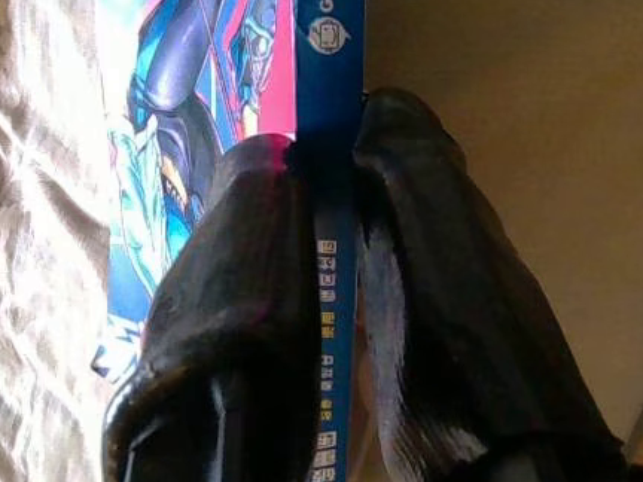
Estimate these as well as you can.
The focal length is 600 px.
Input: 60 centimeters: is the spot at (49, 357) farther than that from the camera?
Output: no
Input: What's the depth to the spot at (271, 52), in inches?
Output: 3.6
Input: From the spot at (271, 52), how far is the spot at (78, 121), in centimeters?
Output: 15.8
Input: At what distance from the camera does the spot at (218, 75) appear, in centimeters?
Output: 13.9
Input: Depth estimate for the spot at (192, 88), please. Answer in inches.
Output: 6.3
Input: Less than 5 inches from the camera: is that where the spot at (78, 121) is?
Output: no
